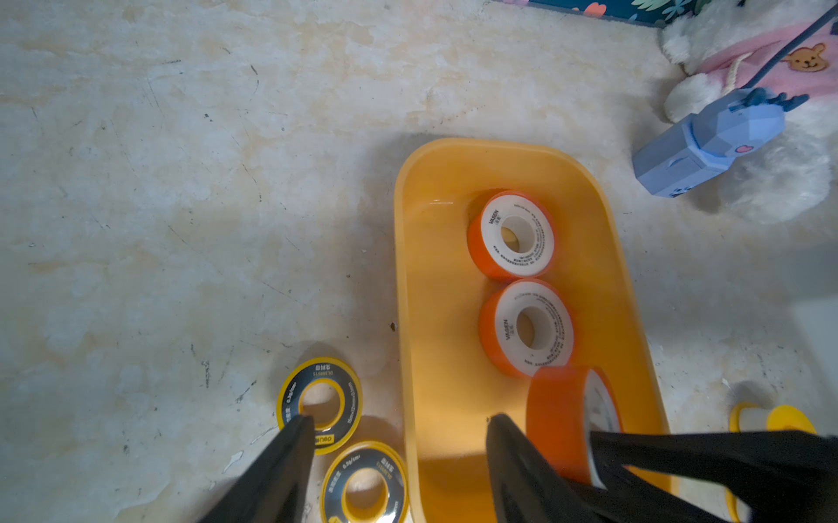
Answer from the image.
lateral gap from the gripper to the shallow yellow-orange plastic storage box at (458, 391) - 3.8 centimetres to the right.
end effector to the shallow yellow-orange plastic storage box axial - 9.1 centimetres.
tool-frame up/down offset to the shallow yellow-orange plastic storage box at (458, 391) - 9.1 centimetres down.
